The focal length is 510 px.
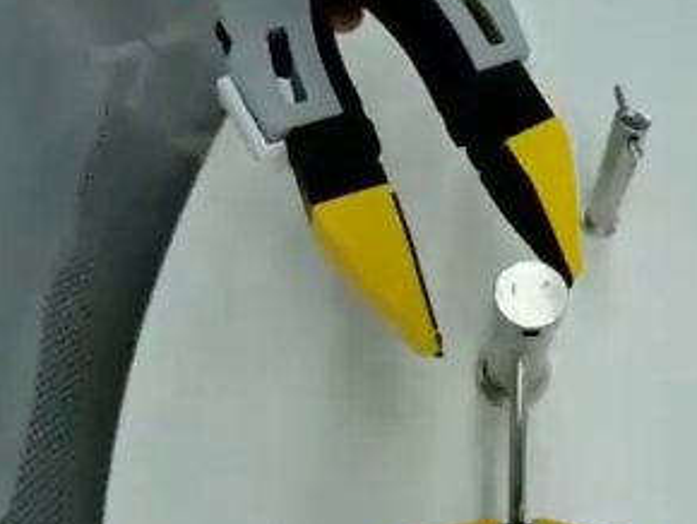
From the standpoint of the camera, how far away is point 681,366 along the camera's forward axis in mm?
159

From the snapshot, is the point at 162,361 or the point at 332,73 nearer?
the point at 332,73

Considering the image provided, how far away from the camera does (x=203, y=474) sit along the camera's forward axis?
0.180m

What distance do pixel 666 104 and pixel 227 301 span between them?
24.8cm

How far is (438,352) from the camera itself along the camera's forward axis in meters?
0.129

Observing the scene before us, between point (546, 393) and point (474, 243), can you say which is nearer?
point (546, 393)

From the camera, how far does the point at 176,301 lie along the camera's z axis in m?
0.225

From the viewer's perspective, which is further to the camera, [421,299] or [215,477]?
[215,477]

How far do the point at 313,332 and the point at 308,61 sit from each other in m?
0.107

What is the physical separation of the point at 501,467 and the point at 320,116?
12.6 cm

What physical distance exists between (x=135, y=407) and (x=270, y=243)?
3.69 inches

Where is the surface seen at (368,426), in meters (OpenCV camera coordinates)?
(0.006, 0.058, 0.177)

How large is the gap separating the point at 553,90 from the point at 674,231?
0.107 m

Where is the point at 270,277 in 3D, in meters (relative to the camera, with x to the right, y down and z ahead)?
(-0.034, 0.006, 0.220)

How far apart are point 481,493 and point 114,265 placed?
0.235 meters

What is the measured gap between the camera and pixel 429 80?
157mm

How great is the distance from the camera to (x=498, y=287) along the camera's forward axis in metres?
0.124

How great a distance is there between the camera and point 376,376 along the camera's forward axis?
186 mm

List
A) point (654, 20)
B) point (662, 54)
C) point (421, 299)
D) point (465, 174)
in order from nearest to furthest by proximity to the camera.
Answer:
point (421, 299)
point (465, 174)
point (662, 54)
point (654, 20)

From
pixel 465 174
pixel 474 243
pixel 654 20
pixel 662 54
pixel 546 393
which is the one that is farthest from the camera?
pixel 654 20

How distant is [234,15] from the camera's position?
5.17 inches

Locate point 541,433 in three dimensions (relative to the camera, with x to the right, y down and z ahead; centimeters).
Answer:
(6.5, 6.0, 16.0)

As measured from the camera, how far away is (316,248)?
222 mm
